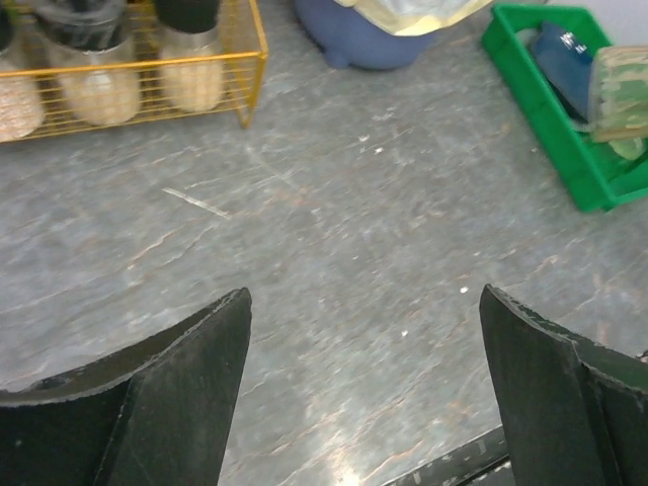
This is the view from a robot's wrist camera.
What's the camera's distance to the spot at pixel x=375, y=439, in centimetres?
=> 40.7
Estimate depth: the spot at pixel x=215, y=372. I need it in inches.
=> 4.5
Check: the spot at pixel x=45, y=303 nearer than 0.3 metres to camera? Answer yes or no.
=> No.
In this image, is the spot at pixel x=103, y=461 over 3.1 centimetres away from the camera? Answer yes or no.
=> Yes.
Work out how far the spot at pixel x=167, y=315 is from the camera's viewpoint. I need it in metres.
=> 0.407
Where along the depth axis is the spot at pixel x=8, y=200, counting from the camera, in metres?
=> 0.413
